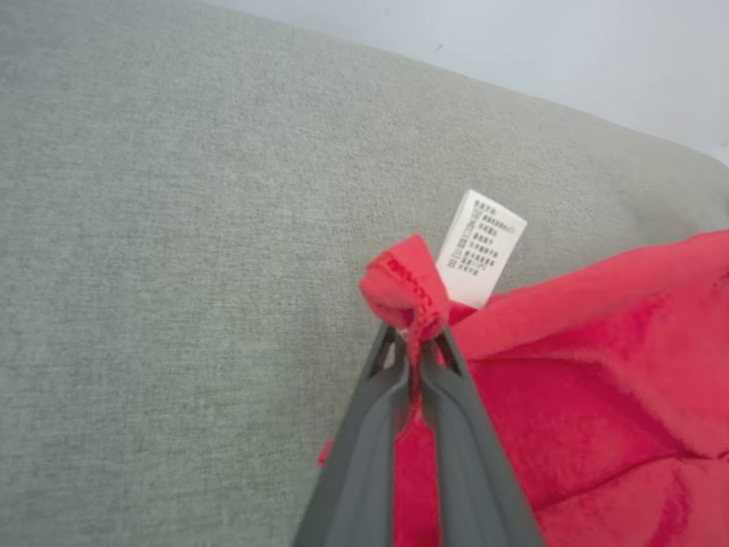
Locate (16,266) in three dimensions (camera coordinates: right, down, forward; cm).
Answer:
(-11.9, -0.3, 13.6)

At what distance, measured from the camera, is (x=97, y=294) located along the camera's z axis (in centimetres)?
13.9

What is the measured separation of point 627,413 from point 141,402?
206 mm

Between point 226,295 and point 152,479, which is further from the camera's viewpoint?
point 226,295

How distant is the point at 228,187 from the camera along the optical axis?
0.574ft

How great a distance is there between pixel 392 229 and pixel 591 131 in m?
0.241

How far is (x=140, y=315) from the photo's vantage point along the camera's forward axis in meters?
0.139

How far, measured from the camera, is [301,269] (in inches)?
6.44

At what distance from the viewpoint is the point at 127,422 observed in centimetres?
12.3

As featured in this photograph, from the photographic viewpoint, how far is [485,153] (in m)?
0.244

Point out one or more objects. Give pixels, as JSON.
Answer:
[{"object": "white care label", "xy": [480, 246]}]

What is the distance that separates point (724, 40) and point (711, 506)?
808 mm

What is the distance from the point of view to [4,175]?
0.498ft

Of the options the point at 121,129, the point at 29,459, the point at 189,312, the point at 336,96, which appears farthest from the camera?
the point at 336,96

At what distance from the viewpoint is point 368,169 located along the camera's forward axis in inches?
8.05

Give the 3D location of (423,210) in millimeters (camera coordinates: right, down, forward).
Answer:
(32, -34, 200)

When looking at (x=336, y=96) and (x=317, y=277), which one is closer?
(x=317, y=277)

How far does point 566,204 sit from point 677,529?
0.597ft
